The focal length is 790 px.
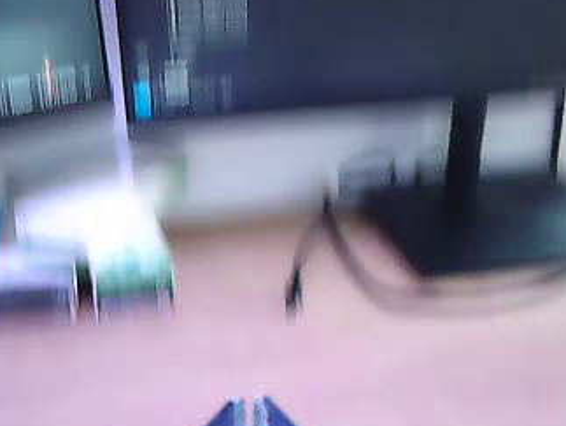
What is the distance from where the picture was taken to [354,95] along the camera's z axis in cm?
49.9

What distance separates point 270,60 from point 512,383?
226 mm

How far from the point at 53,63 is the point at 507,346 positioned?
0.297m

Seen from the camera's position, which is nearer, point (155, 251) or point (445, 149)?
point (155, 251)

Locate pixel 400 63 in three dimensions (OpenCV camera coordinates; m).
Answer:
(0.072, -0.091, 0.500)

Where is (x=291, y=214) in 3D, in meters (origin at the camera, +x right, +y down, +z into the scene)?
(0.007, 0.001, 0.621)

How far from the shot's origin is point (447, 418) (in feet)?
1.279

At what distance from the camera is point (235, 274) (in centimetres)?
52.5

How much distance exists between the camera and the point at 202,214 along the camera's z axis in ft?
2.032

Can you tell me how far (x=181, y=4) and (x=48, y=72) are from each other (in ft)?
0.276

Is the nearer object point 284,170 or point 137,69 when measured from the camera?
point 137,69

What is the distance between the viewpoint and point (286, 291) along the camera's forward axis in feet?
1.647

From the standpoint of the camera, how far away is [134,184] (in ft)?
1.643

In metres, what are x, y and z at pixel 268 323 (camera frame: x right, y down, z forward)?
(-0.008, 0.066, 0.468)

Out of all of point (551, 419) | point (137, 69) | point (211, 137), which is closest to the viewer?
point (551, 419)

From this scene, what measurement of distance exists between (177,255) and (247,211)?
0.091m

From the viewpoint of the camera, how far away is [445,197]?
627 mm

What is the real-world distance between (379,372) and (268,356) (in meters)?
0.060

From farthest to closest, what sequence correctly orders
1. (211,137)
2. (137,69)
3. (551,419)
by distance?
(211,137) > (137,69) > (551,419)

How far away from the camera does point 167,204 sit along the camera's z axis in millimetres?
614

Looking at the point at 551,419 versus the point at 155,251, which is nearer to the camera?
the point at 551,419

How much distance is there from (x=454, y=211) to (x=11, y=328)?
33.0 cm

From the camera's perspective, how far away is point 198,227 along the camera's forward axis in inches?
23.53
